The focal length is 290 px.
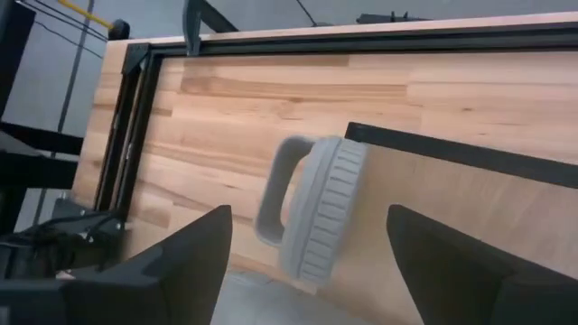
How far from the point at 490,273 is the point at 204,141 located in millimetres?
450

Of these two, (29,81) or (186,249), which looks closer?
(186,249)

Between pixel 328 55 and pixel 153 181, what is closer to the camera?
pixel 328 55

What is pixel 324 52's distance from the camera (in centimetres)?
39.9

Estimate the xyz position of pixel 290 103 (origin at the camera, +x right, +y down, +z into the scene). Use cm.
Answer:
(0.5, -8.6, 41.3)

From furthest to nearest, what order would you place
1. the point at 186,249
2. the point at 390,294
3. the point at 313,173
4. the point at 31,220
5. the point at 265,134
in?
the point at 31,220 → the point at 265,134 → the point at 390,294 → the point at 313,173 → the point at 186,249

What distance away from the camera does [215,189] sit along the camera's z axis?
0.448 meters

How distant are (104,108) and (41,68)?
2.607 metres

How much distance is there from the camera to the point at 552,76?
28.8cm

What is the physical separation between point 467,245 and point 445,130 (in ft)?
0.942

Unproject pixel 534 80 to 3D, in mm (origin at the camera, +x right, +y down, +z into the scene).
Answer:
(251, -85, 294)

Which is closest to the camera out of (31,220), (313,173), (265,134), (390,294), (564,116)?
(313,173)

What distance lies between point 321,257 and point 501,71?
0.301 metres

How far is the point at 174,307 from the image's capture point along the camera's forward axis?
0.061 metres

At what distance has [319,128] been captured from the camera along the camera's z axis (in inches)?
15.31

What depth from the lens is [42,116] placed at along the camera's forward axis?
2.336 m

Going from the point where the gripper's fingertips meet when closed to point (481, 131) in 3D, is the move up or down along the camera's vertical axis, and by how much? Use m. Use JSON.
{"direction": "up", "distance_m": 0.053}

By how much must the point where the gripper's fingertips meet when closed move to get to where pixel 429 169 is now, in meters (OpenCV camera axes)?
(0.083, -0.015, 0.082)

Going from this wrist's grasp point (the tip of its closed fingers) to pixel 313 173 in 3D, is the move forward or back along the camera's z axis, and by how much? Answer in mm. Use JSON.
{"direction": "forward", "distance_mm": 55}

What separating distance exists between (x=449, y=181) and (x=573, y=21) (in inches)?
9.51

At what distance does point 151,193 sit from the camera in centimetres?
50.7

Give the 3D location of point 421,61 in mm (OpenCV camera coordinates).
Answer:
(159, -121, 343)

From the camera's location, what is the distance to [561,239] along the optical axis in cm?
15.8

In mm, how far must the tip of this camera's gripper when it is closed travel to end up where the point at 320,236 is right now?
45

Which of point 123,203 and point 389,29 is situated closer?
point 389,29

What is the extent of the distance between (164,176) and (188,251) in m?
0.468

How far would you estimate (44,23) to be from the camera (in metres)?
2.486
